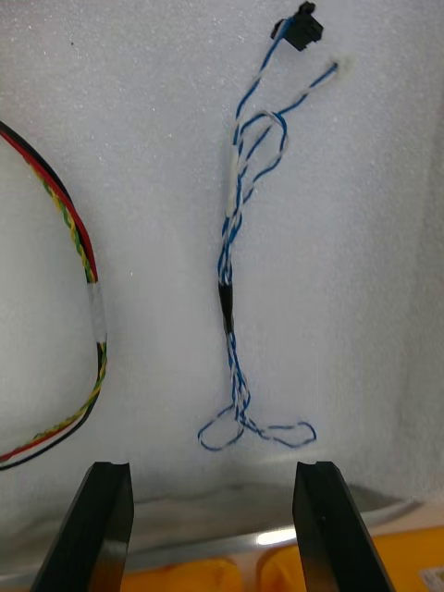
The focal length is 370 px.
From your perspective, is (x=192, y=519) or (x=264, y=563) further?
(x=264, y=563)

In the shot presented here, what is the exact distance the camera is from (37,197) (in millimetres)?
119

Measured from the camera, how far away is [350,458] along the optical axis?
18.5 cm

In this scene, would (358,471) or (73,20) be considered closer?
(73,20)

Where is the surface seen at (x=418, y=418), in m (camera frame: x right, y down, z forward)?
(0.099, 0.060, 0.176)

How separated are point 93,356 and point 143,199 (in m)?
0.07

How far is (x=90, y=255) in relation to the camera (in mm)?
127

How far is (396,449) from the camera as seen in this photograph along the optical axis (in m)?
0.18

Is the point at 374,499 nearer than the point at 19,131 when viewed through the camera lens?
No

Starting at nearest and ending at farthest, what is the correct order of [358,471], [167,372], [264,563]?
[167,372], [358,471], [264,563]

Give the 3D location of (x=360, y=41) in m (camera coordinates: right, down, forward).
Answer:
(0.045, -0.079, 0.112)

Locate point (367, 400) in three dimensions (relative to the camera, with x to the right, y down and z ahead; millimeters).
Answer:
(73, 50, 173)

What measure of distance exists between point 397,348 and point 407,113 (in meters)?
0.10

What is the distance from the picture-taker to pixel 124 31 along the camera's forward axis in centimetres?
10.4

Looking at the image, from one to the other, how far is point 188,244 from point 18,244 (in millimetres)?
58

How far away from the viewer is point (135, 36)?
105 millimetres

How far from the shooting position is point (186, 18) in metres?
0.10

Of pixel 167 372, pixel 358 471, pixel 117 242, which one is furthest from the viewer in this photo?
pixel 358 471

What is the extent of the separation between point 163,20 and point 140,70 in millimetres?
15

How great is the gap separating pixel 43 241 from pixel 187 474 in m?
0.12

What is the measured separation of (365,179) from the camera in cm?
13.0

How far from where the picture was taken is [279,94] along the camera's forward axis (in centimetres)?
11.5

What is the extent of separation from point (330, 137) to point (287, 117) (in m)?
0.02
